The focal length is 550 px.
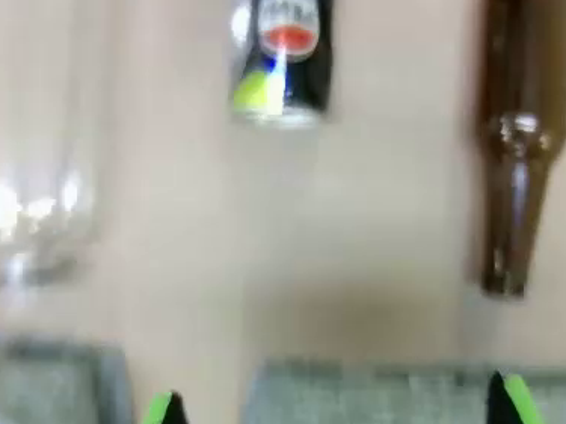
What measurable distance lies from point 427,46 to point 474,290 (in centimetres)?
14.8

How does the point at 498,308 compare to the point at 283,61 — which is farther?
the point at 498,308

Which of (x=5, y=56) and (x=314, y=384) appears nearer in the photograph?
(x=314, y=384)

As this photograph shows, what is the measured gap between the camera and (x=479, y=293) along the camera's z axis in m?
0.311

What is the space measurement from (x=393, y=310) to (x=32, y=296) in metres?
0.231

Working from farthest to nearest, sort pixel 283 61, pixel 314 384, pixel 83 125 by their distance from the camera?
pixel 83 125, pixel 314 384, pixel 283 61

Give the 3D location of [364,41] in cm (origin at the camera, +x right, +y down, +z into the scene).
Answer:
(4.6, -10.1, 31.1)

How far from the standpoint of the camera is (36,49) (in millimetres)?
328

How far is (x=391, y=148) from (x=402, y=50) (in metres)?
0.059

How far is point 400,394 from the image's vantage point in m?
0.283

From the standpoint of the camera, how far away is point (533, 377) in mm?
301

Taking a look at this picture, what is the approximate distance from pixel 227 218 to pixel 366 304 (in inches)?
3.77

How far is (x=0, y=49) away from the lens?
331 mm

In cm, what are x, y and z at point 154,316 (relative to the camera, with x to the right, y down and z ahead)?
(-7.9, 6.3, 32.8)

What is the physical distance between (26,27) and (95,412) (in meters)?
0.250

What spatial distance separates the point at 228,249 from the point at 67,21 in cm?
18.2

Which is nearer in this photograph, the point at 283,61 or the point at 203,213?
the point at 283,61

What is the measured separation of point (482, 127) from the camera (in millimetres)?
284

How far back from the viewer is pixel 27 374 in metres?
0.288

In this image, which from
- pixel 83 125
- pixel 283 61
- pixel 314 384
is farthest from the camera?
pixel 83 125

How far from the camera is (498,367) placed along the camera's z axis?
1.020ft

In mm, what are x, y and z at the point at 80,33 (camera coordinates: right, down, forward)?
(-129, -116, 325)

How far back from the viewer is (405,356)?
31.7cm
